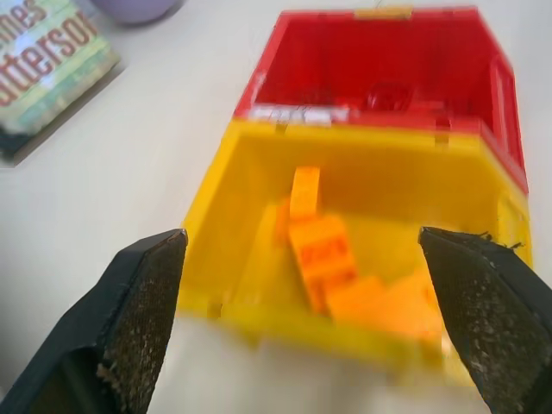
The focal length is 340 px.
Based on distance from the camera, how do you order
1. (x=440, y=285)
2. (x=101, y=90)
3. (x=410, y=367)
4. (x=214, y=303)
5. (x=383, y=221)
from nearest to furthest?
(x=440, y=285) < (x=410, y=367) < (x=214, y=303) < (x=383, y=221) < (x=101, y=90)

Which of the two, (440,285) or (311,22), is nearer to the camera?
(440,285)

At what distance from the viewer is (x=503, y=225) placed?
0.17 m

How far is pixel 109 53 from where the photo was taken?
38.1 cm

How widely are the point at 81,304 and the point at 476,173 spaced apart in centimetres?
17.9

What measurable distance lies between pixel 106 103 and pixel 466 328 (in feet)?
1.32

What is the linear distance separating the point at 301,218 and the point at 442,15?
163 mm

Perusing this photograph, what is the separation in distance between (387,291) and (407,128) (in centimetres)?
8.4

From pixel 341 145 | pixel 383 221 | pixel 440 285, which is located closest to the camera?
pixel 440 285

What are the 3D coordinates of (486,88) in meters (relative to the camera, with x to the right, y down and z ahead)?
(0.142, -0.081, 0.228)

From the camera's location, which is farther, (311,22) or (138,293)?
(311,22)

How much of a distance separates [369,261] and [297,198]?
0.06 metres

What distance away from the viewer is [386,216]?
220mm

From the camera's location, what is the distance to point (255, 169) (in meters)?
0.21

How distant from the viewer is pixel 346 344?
0.13 m

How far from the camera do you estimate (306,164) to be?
7.96 inches

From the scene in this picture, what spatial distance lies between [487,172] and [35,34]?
1.358ft

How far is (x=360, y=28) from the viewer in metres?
0.24

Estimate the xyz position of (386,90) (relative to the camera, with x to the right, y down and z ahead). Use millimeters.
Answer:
(89, -95, 274)

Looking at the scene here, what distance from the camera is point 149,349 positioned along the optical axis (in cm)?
7.2

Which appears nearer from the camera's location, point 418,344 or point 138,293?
point 138,293

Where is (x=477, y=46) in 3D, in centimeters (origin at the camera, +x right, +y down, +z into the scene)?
(13.6, -11.0, 22.8)

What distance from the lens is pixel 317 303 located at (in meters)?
0.18
